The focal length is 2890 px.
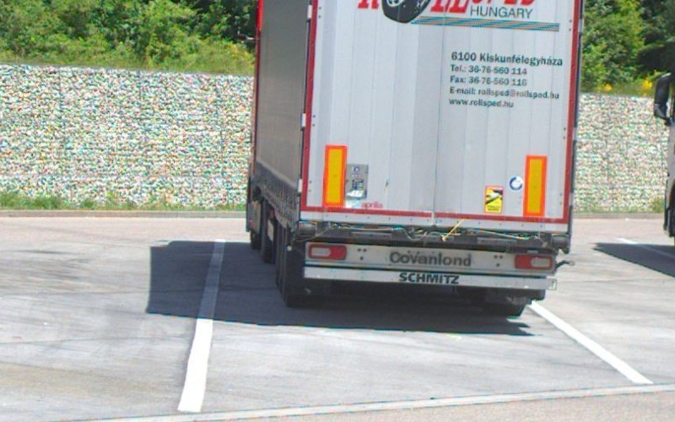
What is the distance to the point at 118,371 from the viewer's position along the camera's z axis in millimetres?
21582

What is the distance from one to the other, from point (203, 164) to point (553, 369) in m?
32.0

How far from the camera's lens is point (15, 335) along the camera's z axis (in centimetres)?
2426

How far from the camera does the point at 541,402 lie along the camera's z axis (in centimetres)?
2051

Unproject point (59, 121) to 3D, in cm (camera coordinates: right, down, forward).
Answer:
(-506, -161, 5251)

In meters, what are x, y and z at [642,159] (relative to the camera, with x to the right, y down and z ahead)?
(6.81, -1.14, 64.93)

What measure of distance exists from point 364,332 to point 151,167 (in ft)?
92.5

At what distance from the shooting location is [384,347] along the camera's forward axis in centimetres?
2476

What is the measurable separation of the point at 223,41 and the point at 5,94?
25.6 feet

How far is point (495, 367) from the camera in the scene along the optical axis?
77.0 feet

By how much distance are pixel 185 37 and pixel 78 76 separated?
17.2 feet

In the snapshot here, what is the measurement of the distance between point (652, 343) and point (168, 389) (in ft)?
24.4

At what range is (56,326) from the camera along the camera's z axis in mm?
25424

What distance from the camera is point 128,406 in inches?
759

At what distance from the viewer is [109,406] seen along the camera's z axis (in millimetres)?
19253

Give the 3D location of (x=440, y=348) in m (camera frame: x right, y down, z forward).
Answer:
(0.89, 1.18, 24.95)

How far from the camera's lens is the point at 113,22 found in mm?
56683
